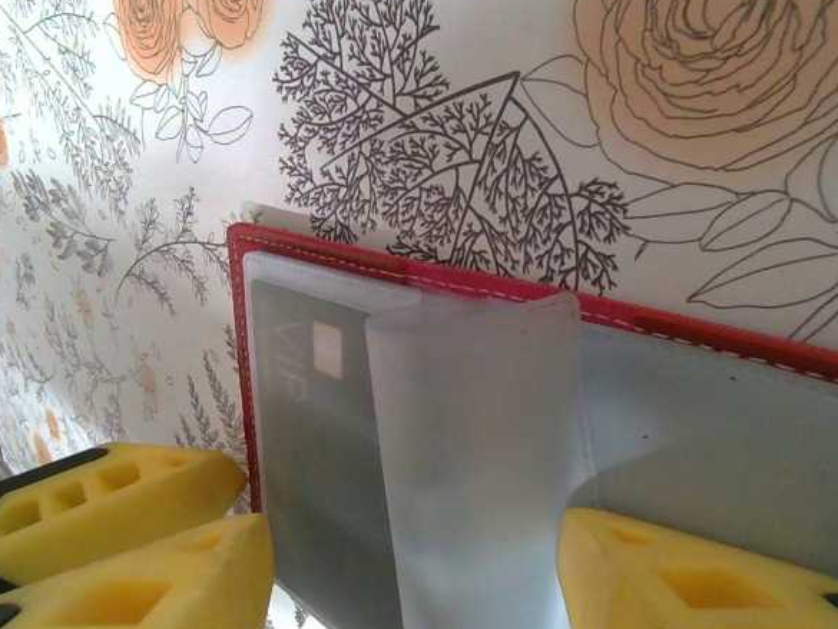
- how far left right up down to get on the red card holder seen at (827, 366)
(in m) No need to be exact.
- 0.05 m right / 0.04 m up
- How big is the gap between the gripper tips and the dark VIP card? (in m) No need to be exact.
- 0.04 m
- How far is the red card holder from where the picture was taken? (in m) No need to be exact.
- 0.07 m
